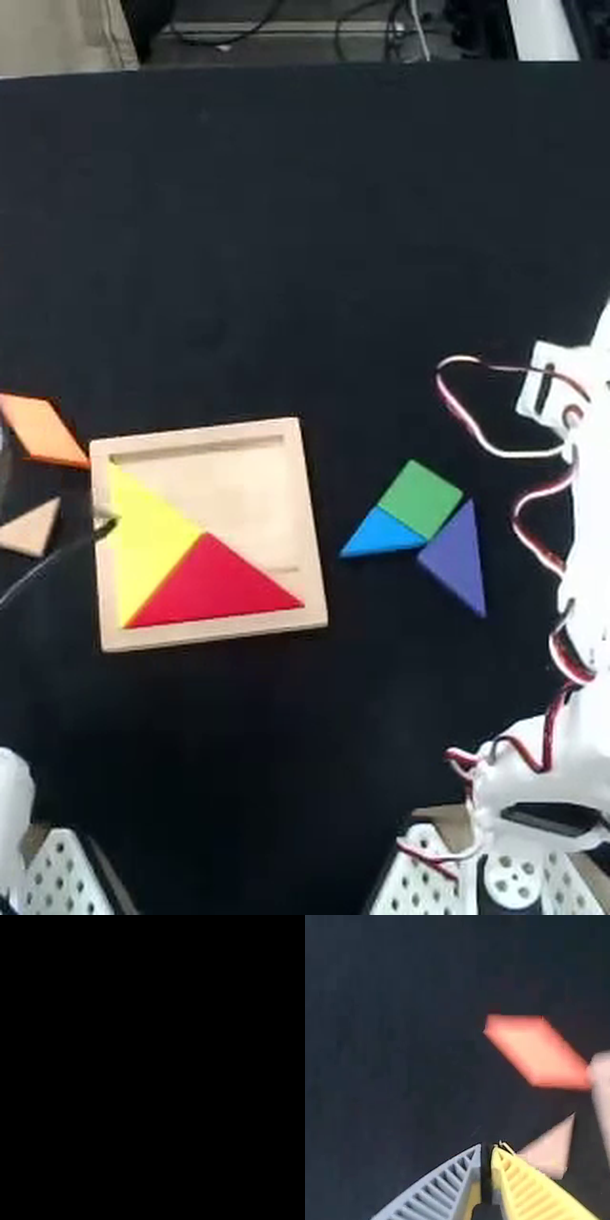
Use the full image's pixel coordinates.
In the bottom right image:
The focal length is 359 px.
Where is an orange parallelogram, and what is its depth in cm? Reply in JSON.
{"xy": [536, 1050], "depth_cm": 21.3}
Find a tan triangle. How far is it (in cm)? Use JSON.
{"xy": [549, 1147], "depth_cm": 20.4}
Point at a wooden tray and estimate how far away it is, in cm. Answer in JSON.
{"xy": [602, 1084], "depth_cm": 20.6}
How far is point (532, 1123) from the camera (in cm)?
21.1
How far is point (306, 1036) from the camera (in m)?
0.23
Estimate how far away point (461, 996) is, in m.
0.22
